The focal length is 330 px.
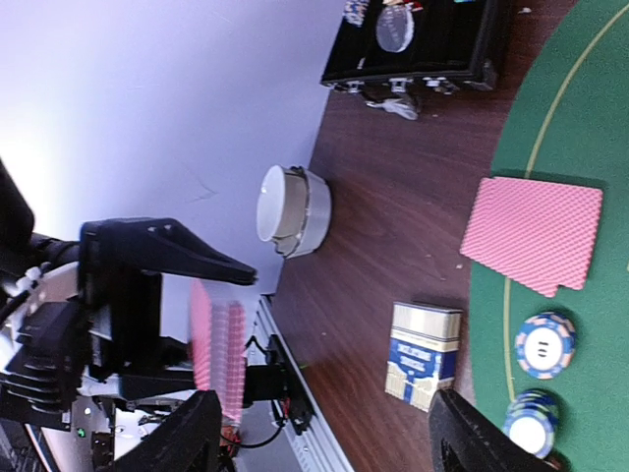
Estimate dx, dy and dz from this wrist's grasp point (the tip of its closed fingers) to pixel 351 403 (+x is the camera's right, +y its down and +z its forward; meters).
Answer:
(0.038, 0.155, 0.283)

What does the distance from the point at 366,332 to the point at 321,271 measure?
0.138 m

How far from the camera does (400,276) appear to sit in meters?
0.332

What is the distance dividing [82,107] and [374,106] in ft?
1.562

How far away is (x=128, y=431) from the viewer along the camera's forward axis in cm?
304.5

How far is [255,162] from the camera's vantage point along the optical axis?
592 millimetres

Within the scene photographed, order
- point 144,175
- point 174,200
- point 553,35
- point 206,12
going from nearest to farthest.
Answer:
point 553,35
point 206,12
point 144,175
point 174,200

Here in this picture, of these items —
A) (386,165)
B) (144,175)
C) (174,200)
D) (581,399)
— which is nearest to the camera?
(581,399)

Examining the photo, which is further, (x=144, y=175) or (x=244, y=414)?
(x=244, y=414)

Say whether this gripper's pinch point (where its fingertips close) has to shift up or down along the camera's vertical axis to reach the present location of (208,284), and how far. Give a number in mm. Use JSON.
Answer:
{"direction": "up", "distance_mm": 29}

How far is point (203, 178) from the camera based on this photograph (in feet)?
1.875

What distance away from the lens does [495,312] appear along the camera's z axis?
0.733 feet

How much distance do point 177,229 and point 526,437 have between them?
26.7 centimetres

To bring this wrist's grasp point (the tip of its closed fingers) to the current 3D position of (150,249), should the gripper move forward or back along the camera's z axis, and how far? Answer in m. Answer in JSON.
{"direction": "forward", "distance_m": 0.070}

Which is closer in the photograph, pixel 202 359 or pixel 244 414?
pixel 202 359

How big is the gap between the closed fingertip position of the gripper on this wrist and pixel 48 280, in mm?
147

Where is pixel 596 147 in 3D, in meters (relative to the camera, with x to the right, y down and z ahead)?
(0.181, -0.056, 0.161)

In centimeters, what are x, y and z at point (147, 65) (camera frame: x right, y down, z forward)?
(-28.5, -27.9, 45.5)

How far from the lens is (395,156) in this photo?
1.183 feet

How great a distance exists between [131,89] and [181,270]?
46.1 cm

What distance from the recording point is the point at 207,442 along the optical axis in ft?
0.283

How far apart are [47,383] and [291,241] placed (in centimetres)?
40.0

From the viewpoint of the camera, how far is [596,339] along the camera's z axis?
14.9cm

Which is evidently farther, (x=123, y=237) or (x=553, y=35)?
(x=553, y=35)

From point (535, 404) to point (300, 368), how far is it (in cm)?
39.8

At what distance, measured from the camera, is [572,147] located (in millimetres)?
177

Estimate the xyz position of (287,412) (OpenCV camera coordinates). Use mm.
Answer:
(-53, 299, 504)
